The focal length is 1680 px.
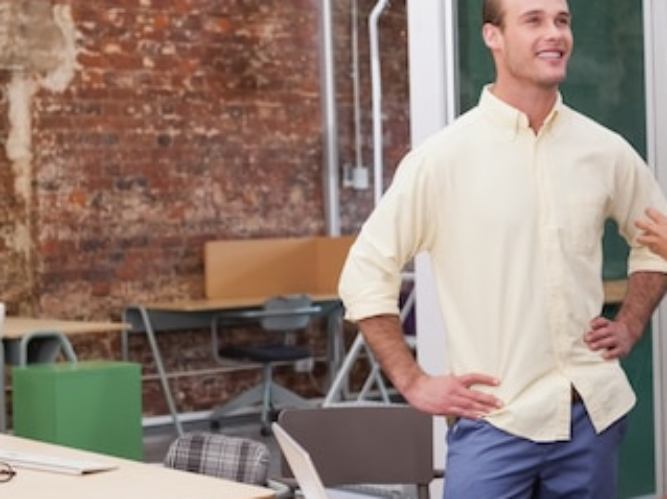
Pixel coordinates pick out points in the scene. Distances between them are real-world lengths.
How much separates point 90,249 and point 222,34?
1603 millimetres

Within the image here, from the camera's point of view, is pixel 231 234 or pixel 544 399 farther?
pixel 231 234

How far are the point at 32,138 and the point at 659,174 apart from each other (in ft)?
18.1

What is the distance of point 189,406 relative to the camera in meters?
10.2

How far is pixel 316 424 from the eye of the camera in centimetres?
401

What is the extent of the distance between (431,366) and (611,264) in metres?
0.89

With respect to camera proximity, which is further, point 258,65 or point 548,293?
point 258,65

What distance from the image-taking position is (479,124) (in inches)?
142

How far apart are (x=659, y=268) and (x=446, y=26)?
210 cm

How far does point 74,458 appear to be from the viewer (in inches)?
163

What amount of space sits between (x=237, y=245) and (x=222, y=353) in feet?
2.74

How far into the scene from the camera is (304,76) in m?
10.8

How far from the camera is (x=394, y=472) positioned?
4048 mm

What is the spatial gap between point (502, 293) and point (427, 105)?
224 cm

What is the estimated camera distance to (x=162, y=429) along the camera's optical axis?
999 centimetres

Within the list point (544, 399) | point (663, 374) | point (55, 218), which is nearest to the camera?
point (544, 399)

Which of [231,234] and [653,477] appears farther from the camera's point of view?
[231,234]

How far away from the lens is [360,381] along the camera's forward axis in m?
10.7

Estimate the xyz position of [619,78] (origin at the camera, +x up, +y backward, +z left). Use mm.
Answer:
(516, -5035, -862)

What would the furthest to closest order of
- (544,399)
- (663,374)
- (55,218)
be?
(55,218) → (663,374) → (544,399)

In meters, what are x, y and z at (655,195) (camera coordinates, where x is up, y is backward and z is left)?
(0.12, -3.73, -0.72)

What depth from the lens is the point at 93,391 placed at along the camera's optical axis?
745 centimetres

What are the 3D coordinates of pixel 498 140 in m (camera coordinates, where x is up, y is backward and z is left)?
(0.23, -3.57, -0.35)
